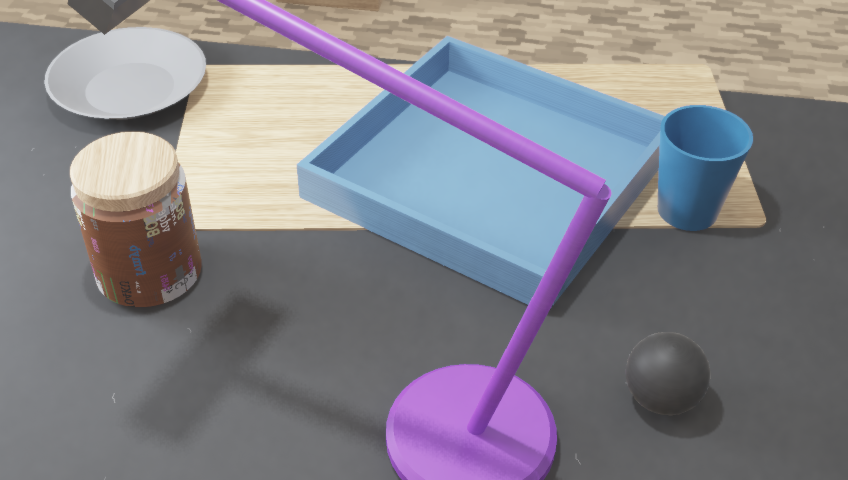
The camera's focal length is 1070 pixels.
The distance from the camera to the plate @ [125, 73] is 102.0 cm.
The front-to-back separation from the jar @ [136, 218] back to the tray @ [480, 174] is 17.4 cm.
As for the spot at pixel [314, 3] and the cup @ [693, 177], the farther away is the spot at pixel [314, 3].
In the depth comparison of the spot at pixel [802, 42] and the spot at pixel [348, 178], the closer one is the spot at pixel [348, 178].
